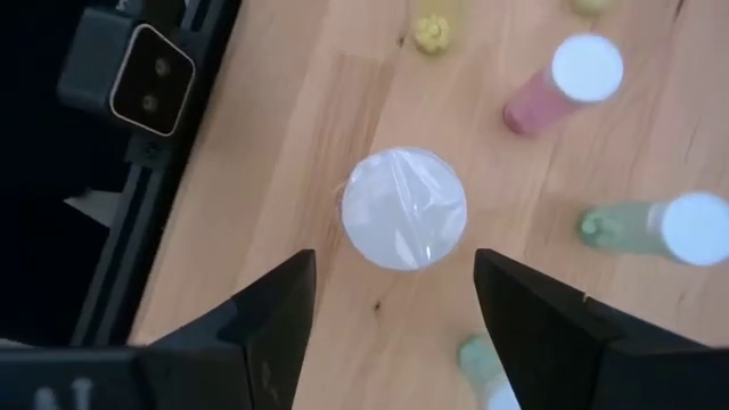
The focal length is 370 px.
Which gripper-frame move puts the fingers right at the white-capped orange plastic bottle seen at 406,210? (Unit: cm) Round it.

right: 0cm, up: 1cm, forward: 3cm

